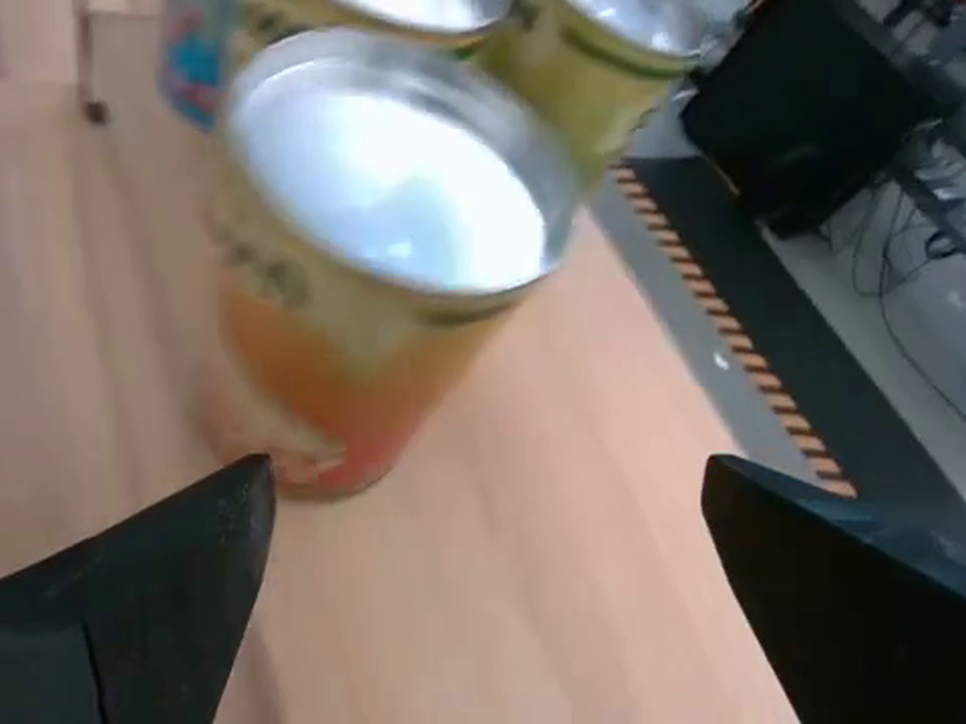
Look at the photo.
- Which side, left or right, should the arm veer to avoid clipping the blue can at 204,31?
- Right
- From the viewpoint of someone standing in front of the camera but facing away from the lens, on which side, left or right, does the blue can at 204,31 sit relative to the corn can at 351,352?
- Left
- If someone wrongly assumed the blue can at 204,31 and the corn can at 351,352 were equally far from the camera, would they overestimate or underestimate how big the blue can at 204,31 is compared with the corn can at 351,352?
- Underestimate
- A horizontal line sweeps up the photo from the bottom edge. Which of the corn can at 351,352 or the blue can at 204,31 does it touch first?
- The corn can
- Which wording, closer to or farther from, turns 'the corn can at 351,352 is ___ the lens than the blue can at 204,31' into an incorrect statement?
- Farther from
